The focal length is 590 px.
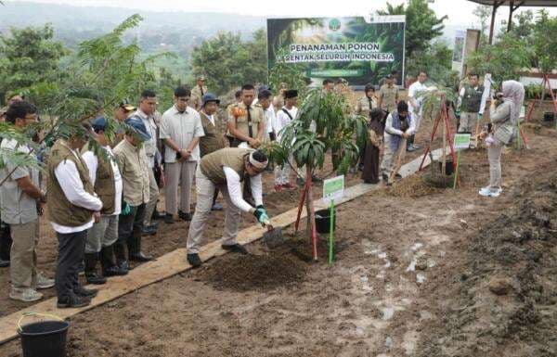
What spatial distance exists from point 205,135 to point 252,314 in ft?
12.1

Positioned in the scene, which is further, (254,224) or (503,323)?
(254,224)

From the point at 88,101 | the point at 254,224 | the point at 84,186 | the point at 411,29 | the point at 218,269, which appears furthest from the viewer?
the point at 411,29

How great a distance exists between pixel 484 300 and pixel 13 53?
15.1m

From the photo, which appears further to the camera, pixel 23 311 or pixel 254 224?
pixel 254 224

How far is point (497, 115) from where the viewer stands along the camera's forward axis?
8867 mm

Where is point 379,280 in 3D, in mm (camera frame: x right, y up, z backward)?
(1061, -1076, -6211)

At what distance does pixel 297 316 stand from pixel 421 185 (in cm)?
494

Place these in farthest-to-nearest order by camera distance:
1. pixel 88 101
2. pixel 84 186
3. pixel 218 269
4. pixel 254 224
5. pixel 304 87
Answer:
pixel 304 87 > pixel 254 224 > pixel 218 269 > pixel 84 186 > pixel 88 101

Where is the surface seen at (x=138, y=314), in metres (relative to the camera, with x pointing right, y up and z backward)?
(-1.28, -1.25, -5.40)

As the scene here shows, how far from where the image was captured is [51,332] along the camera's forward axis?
436 cm

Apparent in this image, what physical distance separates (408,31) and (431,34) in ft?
3.85

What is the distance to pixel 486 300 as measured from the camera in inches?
201

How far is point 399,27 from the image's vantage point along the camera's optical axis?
65.9 feet

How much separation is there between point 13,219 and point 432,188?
647 centimetres

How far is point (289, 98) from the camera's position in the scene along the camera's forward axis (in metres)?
9.63

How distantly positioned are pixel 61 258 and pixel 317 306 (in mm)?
2389

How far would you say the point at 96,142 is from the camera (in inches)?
165

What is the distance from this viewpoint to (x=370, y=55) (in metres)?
20.2

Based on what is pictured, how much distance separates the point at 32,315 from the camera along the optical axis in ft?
16.6

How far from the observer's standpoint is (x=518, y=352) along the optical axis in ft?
14.3

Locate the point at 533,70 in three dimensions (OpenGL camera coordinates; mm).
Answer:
(8806, 3721, -20375)

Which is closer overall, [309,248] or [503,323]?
[503,323]
